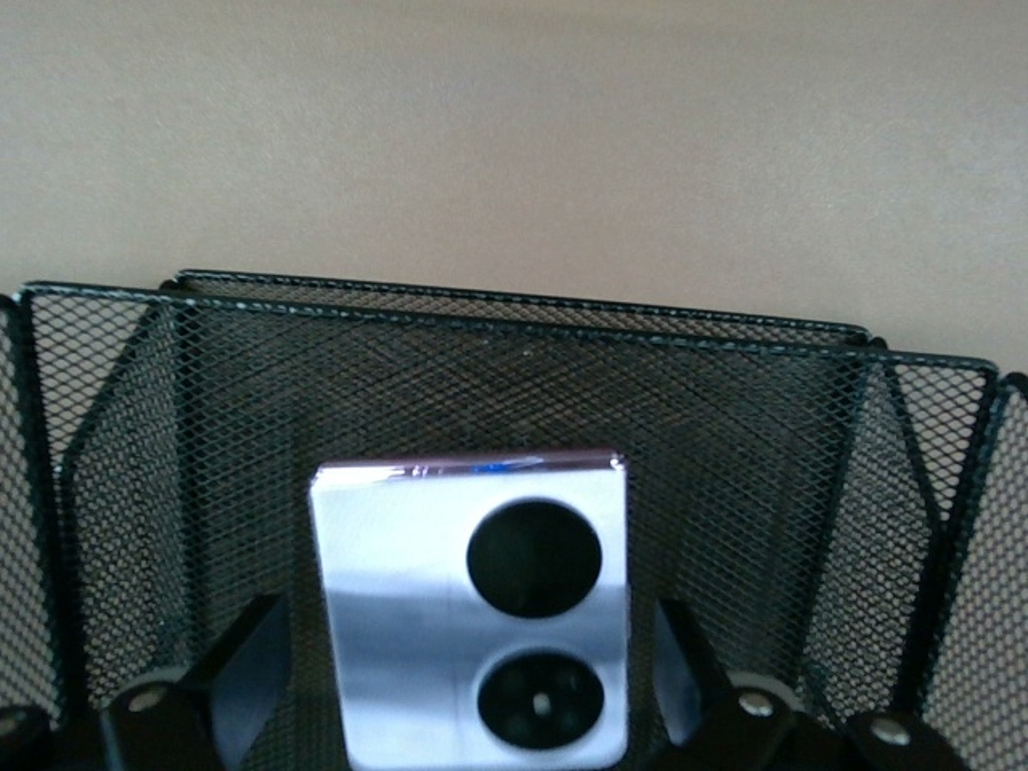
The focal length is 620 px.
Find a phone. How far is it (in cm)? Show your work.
Position in the image: (476, 620)
Opposite edges: (328, 618), (630, 609)
Span in pixels = √((630 - 328)² + (618 - 609)²) = 302 px
Physical span ≈ 6.6 cm
Depth = focal length × physical span / span in pixels = 620 × 6.6 / 302 = 13.5 cm
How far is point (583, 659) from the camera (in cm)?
13.9
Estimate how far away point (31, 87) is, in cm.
19.8
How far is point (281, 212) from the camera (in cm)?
20.7
